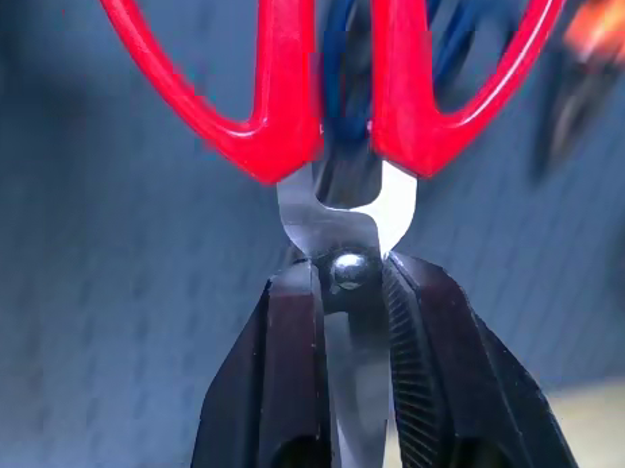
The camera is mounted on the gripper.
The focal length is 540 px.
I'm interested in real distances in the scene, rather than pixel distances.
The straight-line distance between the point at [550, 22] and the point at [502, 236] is 248 mm.
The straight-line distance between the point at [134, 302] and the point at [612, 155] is 290 mm.
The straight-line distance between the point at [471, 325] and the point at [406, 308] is 11 mm.
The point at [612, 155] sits 326 mm from the camera.
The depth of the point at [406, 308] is 83 mm.
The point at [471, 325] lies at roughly 74 mm from the camera.
